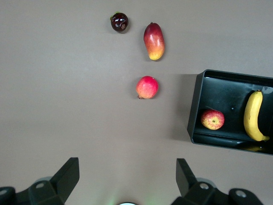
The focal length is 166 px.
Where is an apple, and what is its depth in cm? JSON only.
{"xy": [212, 118], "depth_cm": 55.8}
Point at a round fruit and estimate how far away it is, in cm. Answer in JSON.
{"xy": [147, 87], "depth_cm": 55.5}
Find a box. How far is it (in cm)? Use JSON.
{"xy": [194, 106], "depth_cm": 57.1}
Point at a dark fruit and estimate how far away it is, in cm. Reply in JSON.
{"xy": [120, 21], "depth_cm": 55.3}
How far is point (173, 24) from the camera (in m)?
0.588
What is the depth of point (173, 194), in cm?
67.9
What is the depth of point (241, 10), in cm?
56.7
